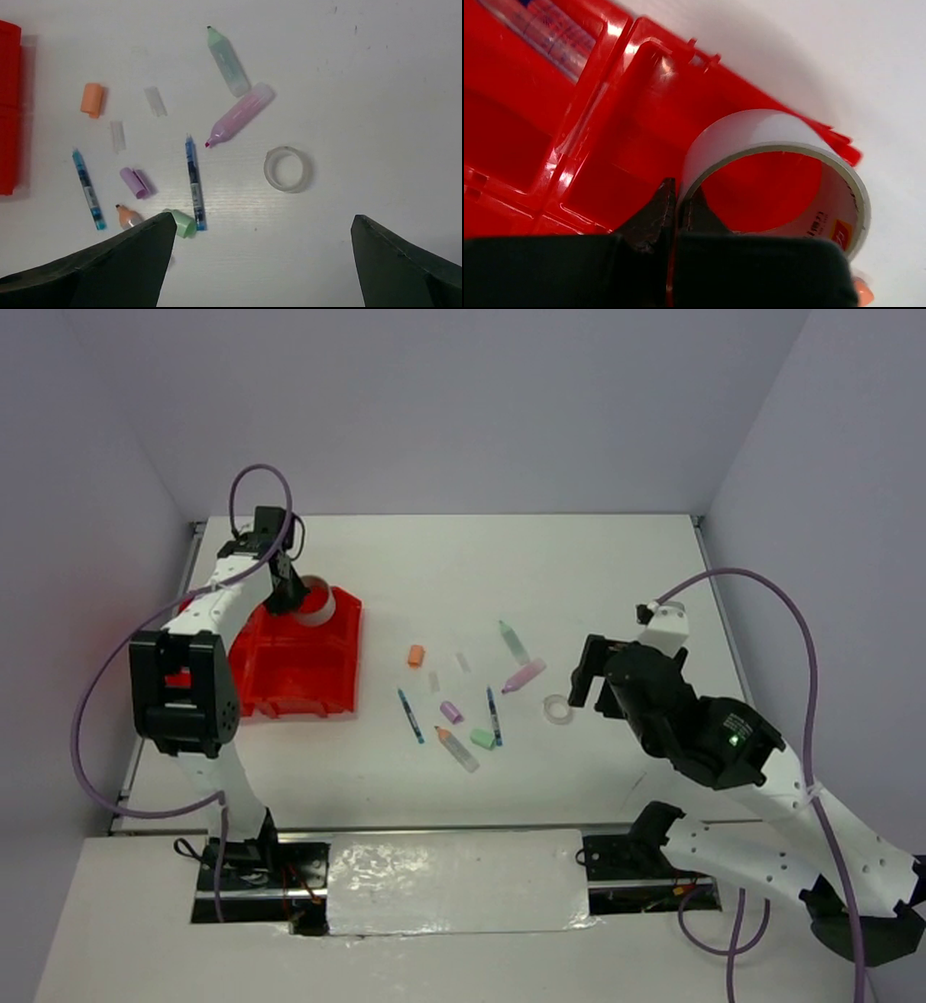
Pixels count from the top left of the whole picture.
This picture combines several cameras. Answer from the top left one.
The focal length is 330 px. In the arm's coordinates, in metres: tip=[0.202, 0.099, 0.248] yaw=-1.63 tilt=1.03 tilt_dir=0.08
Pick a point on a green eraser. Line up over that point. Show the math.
Green eraser: at (183, 223)
Going straight down, the gripper lands at: (316, 225)
Gap right in the picture: about -0.153 m
Gap up in the picture: about 0.003 m
Picture right, in the arm's axes = (cos(yaw), sin(yaw)) = (cos(-1.63), sin(-1.63)) = (-0.059, -0.998)
Picture up, in the arm's axes = (-sin(yaw), cos(yaw)) = (0.998, -0.059)
Move = gap right * picture right + gap up * picture up = -0.153 * (-0.059, -0.998) + 0.003 * (0.998, -0.059) = (0.012, 0.153) m
New position = tip + move = (0.202, 0.099) + (0.012, 0.153) = (0.214, 0.252) m
Length of the move = sqrt(0.012^2 + 0.153^2) = 0.153 m
Already lined up (within 0.02 m)? 0.153 >= 0.02, so no
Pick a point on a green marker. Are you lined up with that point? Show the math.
Green marker: at (225, 60)
Going straight down, the gripper lands at: (316, 225)
Gap right in the picture: about -0.108 m
Gap up in the picture: about 0.204 m
Picture right, in the arm's axes = (cos(yaw), sin(yaw)) = (cos(-1.63), sin(-1.63)) = (-0.059, -0.998)
Picture up, in the arm's axes = (-sin(yaw), cos(yaw)) = (0.998, -0.059)
Move = gap right * picture right + gap up * picture up = -0.108 * (-0.059, -0.998) + 0.204 * (0.998, -0.059) = (0.210, 0.096) m
New position = tip + move = (0.202, 0.099) + (0.210, 0.096) = (0.412, 0.195) m
Length of the move = sqrt(0.210^2 + 0.096^2) = 0.231 m
Lined up (within 0.02 m)? 0.231 >= 0.02, so no
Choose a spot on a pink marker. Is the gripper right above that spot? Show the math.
Pink marker: at (241, 114)
Going straight down, the gripper lands at: (316, 225)
Gap right in the picture: about -0.086 m
Gap up in the picture: about 0.132 m
Picture right, in the arm's axes = (cos(yaw), sin(yaw)) = (cos(-1.63), sin(-1.63)) = (-0.059, -0.998)
Picture up, in the arm's axes = (-sin(yaw), cos(yaw)) = (0.998, -0.059)
Move = gap right * picture right + gap up * picture up = -0.086 * (-0.059, -0.998) + 0.132 * (0.998, -0.059) = (0.137, 0.078) m
New position = tip + move = (0.202, 0.099) + (0.137, 0.078) = (0.339, 0.177) m
Length of the move = sqrt(0.137^2 + 0.078^2) = 0.158 m
Lined up (within 0.02 m)? 0.158 >= 0.02, so no
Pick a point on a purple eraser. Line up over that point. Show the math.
Purple eraser: at (137, 182)
Going straight down, the gripper lands at: (316, 225)
Gap right in the picture: about -0.217 m
Gap up in the picture: about 0.052 m
Picture right, in the arm's axes = (cos(yaw), sin(yaw)) = (cos(-1.63), sin(-1.63)) = (-0.059, -0.998)
Picture up, in the arm's axes = (-sin(yaw), cos(yaw)) = (0.998, -0.059)
Move = gap right * picture right + gap up * picture up = -0.217 * (-0.059, -0.998) + 0.052 * (0.998, -0.059) = (0.065, 0.213) m
New position = tip + move = (0.202, 0.099) + (0.065, 0.213) = (0.267, 0.312) m
Length of the move = sqrt(0.065^2 + 0.213^2) = 0.223 m
Already lined up (within 0.02 m)? 0.223 >= 0.02, so no
